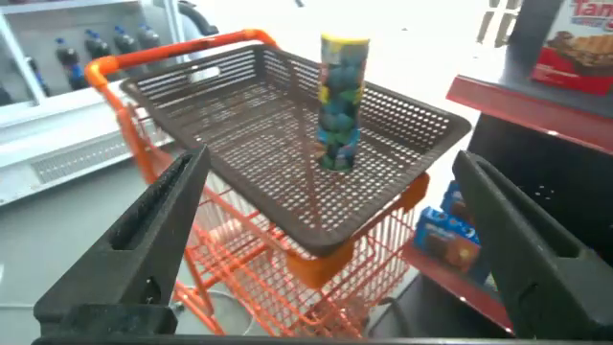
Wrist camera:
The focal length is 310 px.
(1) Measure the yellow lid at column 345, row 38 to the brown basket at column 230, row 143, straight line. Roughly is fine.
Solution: 28 cm
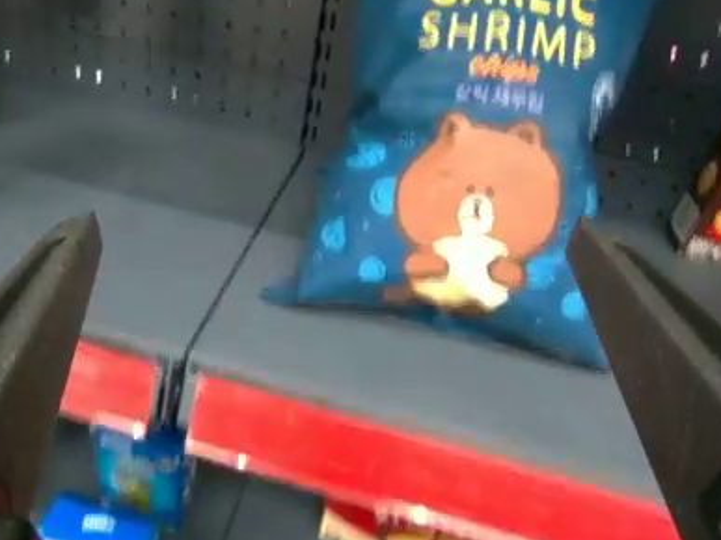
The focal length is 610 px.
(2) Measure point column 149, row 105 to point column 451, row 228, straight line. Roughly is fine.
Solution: 35 cm
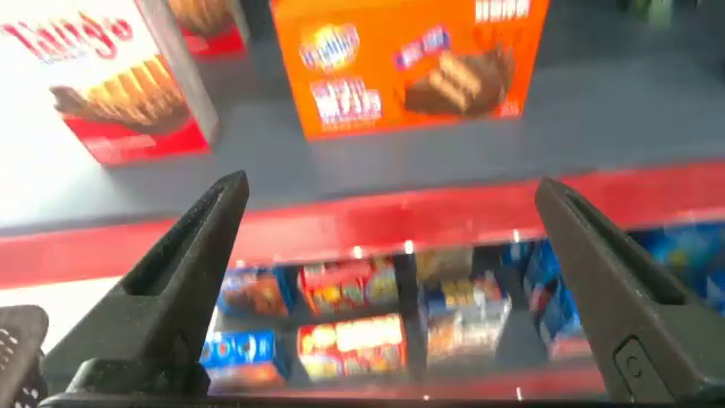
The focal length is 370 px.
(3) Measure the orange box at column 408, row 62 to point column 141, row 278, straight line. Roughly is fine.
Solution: 22 cm
